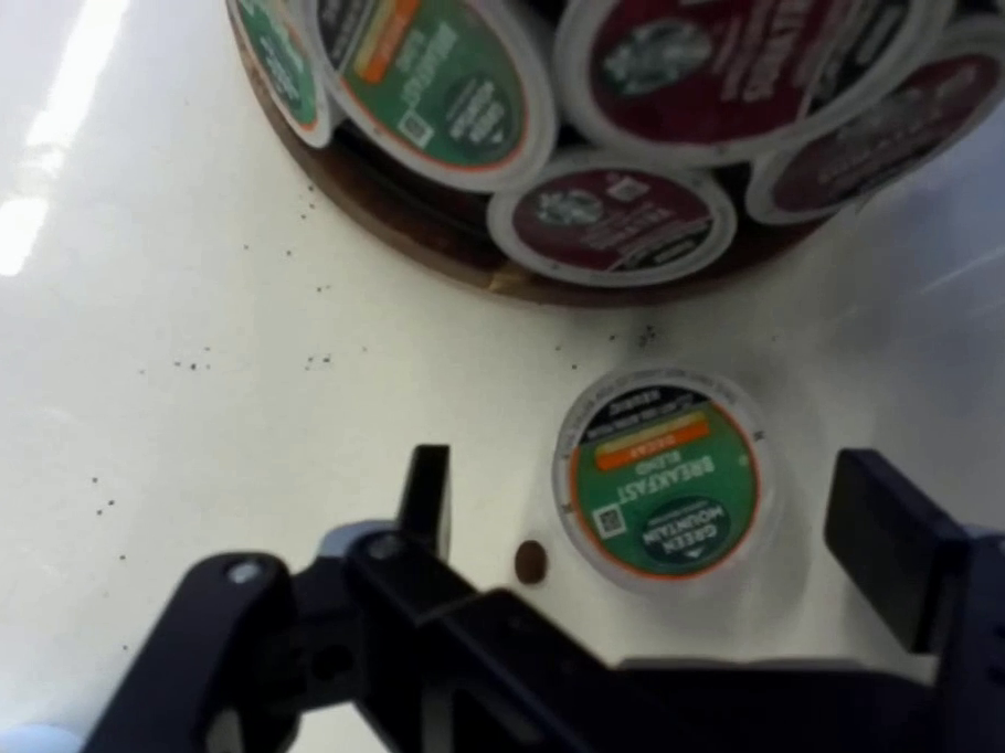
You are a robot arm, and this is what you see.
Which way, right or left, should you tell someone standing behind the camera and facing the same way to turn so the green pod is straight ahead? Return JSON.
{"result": "right"}
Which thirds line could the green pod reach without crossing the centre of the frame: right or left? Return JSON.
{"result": "right"}
